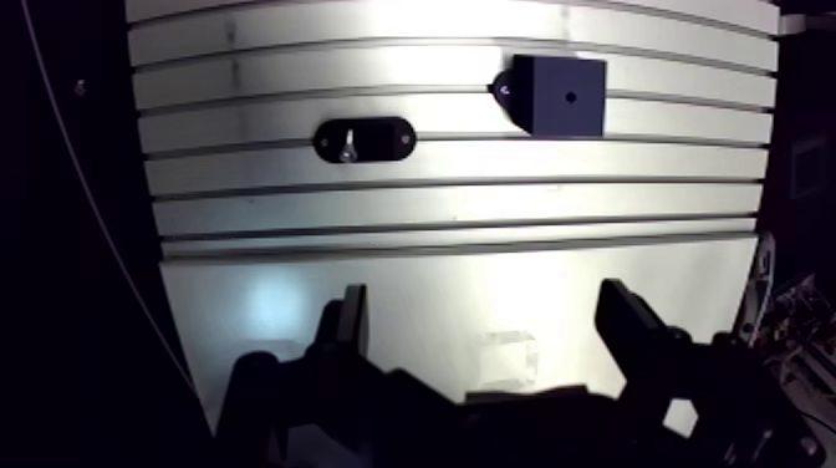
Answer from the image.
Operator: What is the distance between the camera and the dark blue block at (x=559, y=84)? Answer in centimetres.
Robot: 40.2 centimetres
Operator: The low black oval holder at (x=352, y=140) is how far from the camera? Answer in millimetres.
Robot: 469 millimetres
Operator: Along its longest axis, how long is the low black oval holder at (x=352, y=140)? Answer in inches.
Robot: 4.1 inches
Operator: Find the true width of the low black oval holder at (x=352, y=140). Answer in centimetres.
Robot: 4.5 centimetres
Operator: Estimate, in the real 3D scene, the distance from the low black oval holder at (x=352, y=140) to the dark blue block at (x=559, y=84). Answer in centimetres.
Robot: 20.8 centimetres
